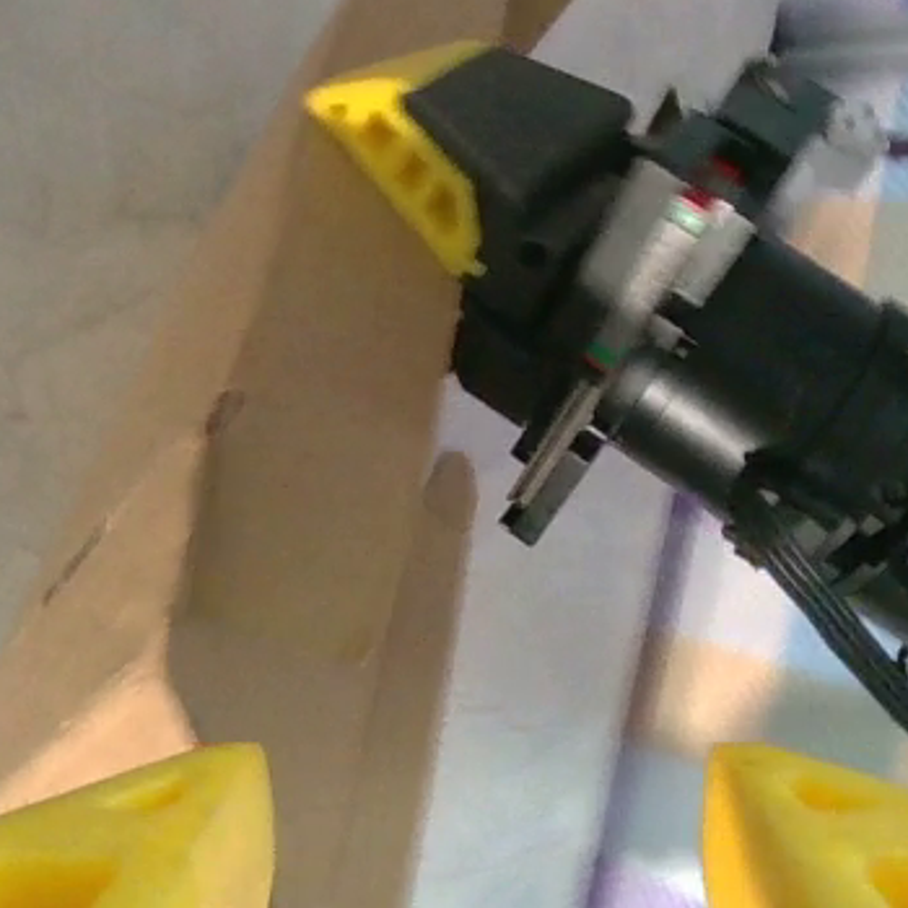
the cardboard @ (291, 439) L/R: Left
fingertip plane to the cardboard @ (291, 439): 86 mm
